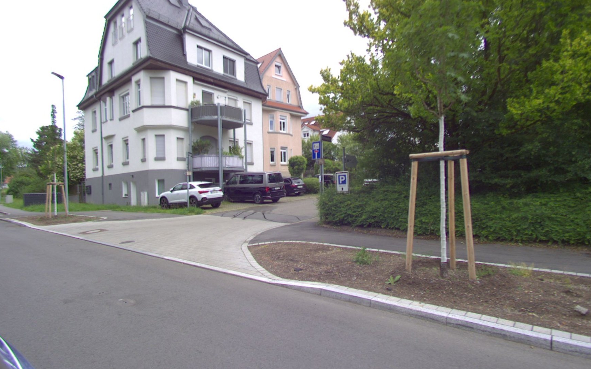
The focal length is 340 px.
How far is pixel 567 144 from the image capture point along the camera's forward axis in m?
8.05

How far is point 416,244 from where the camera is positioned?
7.64 m

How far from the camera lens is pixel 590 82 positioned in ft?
23.4

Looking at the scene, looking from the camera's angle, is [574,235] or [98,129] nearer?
[574,235]

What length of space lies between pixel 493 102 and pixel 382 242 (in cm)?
559

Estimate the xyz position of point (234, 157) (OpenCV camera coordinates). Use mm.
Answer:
(-4285, -1831, 23512)

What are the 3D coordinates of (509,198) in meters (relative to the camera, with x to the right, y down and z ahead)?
(5.25, 0.34, 8.59)

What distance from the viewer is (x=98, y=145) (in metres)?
28.6

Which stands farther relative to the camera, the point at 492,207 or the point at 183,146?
the point at 183,146

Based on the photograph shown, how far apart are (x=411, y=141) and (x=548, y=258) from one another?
21.8 feet

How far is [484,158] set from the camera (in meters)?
9.66

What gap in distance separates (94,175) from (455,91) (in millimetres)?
32043

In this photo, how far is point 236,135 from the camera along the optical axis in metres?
27.4

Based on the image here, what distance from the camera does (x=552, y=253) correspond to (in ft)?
21.8

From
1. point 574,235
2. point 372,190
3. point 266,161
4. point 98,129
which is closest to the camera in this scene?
point 574,235

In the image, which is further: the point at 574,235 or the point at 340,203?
the point at 340,203

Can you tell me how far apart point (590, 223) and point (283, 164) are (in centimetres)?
3086

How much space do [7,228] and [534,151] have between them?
66.7 ft

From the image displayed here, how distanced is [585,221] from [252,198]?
1640 centimetres

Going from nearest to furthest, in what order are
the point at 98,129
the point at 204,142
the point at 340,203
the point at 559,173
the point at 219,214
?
the point at 559,173 < the point at 340,203 < the point at 219,214 < the point at 204,142 < the point at 98,129

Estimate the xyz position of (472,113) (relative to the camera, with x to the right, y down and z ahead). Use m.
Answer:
(4.38, -1.71, 8.62)

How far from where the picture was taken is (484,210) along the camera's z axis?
8.35 meters

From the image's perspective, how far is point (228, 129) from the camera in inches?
1034
